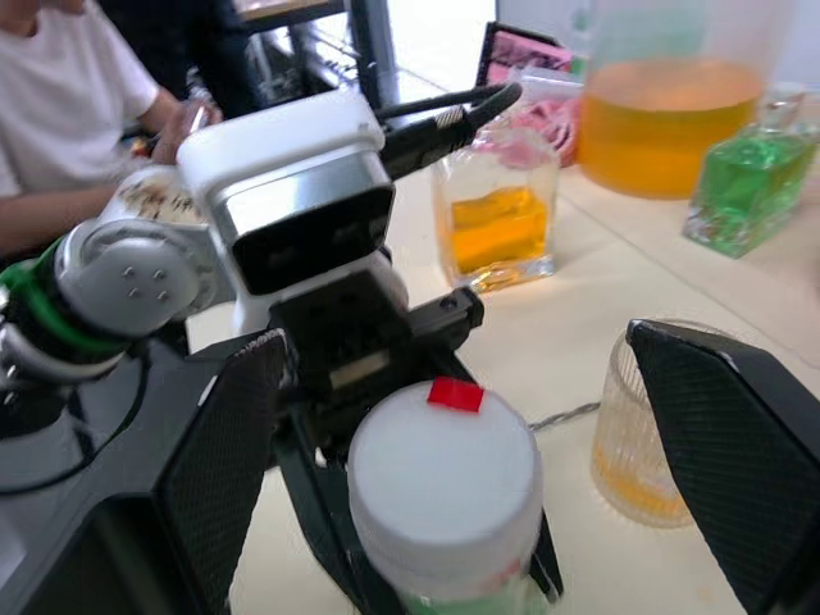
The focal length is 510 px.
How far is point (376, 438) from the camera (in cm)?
11.3
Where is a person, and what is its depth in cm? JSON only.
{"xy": [71, 114], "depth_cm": 91.3}
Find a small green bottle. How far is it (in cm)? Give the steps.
Position in the image: (743, 192)
Edge pixels: (724, 253), (784, 94)
Span in the image = √((784 - 724)² + (253 - 94)²) = 170 px
Physical span ≈ 12.9 cm
Distance from the camera = focal length · physical span / span in the image = 510 · 12.9 / 170 = 38.7 cm
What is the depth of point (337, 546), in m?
0.117
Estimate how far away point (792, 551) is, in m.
0.062
